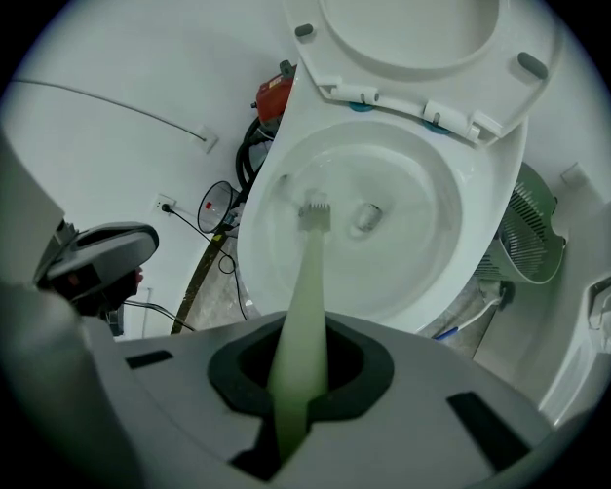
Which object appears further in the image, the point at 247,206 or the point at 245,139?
the point at 245,139

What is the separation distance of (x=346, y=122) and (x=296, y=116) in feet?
0.344

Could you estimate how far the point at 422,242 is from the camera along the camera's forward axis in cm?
22.1

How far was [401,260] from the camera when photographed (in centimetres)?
24.7

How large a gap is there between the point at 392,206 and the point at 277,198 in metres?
0.280

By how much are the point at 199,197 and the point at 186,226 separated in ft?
0.548

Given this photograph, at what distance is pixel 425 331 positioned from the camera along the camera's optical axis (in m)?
0.415

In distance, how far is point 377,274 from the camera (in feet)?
0.889

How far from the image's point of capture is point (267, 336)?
63 mm

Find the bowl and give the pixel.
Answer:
[465, 240]

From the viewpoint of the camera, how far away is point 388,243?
30.4 centimetres

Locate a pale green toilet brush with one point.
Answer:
(306,287)

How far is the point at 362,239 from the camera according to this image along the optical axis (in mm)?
374

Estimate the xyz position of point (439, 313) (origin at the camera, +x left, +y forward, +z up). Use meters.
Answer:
(-0.157, 0.130, -0.082)

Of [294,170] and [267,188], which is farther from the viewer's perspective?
[294,170]

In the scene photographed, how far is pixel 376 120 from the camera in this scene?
0.200 metres

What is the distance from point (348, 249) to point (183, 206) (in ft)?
2.440

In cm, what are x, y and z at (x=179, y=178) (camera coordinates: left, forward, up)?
(54.9, 49.8, 28.3)

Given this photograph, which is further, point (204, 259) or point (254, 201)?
point (204, 259)
